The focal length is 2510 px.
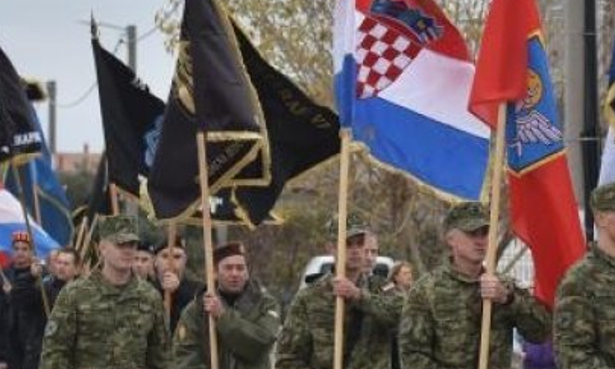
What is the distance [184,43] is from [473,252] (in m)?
3.06

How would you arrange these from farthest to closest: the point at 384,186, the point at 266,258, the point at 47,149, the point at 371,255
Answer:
the point at 266,258 > the point at 384,186 > the point at 47,149 > the point at 371,255

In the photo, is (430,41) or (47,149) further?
(47,149)

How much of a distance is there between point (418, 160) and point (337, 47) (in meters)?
0.73

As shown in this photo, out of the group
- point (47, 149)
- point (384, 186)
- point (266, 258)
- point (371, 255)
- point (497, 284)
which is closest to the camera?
point (497, 284)

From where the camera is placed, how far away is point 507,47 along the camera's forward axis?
11.5 m

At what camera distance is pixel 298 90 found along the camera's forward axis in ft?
45.1

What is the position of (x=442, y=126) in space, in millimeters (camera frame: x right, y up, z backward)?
(670, 286, -12437)

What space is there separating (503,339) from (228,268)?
241 centimetres

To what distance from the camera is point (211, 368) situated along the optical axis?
1282cm

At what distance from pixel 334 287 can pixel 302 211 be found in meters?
32.0

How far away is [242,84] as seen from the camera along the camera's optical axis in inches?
529

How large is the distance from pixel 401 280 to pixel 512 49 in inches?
417

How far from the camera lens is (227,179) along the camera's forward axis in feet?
44.4

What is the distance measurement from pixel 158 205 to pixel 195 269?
294 centimetres

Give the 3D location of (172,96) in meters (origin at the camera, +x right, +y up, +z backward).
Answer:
(-0.72, 0.47, -13.47)

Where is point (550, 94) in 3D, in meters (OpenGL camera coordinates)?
(1.13, 0.42, -11.61)

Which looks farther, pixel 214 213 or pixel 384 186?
pixel 384 186

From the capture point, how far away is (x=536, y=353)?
19.8 m

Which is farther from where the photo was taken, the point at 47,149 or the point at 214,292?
the point at 47,149

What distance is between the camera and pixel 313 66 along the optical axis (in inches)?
1335

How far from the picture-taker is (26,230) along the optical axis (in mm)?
23204

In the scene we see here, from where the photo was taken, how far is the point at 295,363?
474 inches
